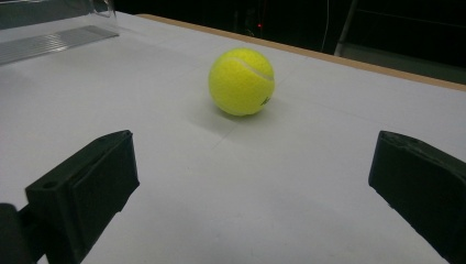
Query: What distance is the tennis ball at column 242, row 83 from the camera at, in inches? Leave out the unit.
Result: 8.3
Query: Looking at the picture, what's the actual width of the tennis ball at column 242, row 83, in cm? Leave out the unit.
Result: 6.1
